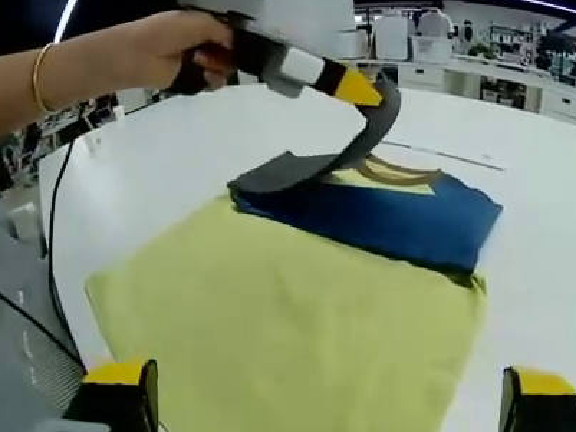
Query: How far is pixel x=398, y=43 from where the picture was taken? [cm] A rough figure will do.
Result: It's 207 centimeters away.
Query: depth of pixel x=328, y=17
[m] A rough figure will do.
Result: It's roughly 2.66 meters from the lens.
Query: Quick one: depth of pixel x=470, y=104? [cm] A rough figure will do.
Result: Somewhere near 80 centimeters.
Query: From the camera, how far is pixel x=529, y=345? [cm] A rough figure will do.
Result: Maybe 16 centimeters.
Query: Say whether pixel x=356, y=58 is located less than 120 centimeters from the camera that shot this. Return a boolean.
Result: False
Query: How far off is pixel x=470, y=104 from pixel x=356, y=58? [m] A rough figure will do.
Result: It comes to 1.93 meters.
